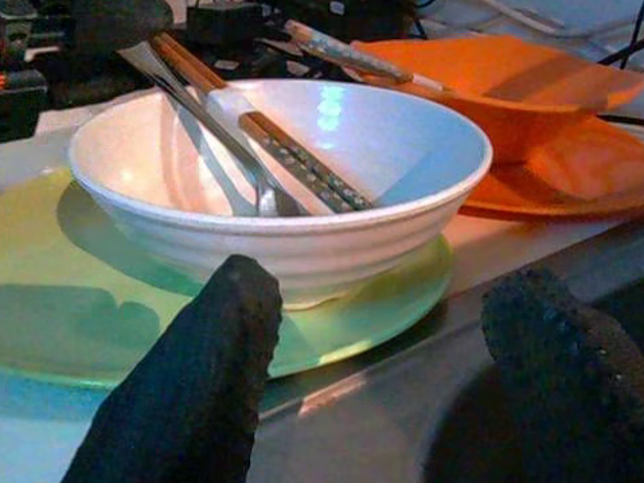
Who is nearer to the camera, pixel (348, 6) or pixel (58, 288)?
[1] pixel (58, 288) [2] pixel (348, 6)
1

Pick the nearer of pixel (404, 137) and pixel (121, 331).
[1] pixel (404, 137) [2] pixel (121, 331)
2

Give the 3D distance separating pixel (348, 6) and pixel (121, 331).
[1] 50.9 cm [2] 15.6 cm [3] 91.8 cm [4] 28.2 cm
1

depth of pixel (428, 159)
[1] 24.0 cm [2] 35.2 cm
1

